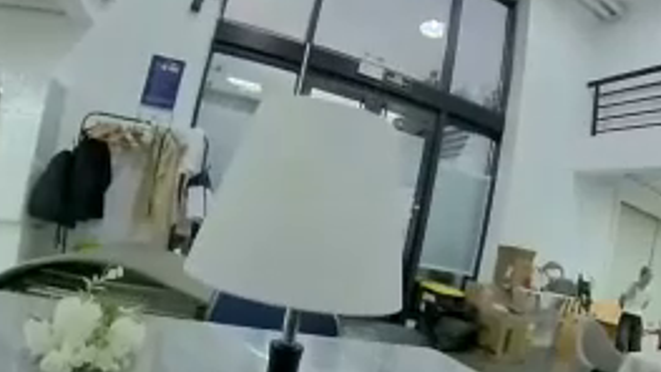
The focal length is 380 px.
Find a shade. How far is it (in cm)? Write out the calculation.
Pixel: (307, 209)
Edge pixels: (290, 307), (318, 97)
Apparent size = √((318 − 290)² + (307 − 97)²) = 212 px
Real size ≈ 17.2 cm
Distance = focal length × real size ÷ apparent size = 380 × 17.2 ÷ 212 = 30.8 cm
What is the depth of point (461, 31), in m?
4.159
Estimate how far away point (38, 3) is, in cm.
259.2
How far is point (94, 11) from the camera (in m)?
2.733
